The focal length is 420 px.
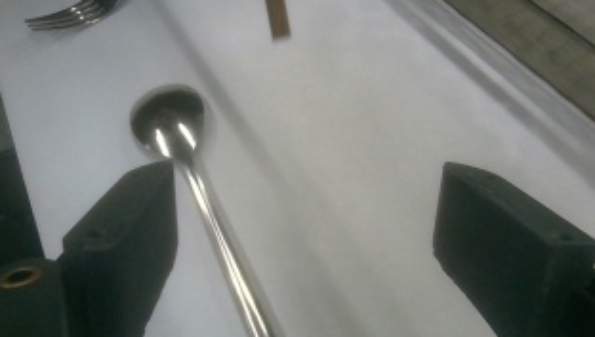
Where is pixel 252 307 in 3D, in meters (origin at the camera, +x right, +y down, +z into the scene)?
(-0.018, 0.055, 0.164)

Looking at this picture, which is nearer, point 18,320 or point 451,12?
point 18,320

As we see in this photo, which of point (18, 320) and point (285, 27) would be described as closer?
point (18, 320)

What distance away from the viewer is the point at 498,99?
0.21 metres

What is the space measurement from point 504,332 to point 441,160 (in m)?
0.12

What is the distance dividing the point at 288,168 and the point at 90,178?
0.10 m

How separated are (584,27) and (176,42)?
0.635 feet

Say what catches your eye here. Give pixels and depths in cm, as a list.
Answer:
- spoon (193,168): 19.2 cm

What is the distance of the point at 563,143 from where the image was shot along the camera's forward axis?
0.19 m

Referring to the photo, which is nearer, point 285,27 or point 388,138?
point 388,138

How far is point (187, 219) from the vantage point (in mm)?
181

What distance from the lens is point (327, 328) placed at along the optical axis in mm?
160

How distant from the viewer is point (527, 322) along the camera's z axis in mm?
75

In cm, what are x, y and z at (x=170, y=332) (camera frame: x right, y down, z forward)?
(-5.0, 6.4, 16.0)

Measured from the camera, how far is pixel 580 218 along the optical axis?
0.18 meters

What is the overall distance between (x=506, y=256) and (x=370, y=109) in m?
0.13

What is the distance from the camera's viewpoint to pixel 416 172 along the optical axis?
0.621 feet

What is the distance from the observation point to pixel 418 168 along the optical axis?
0.19 meters
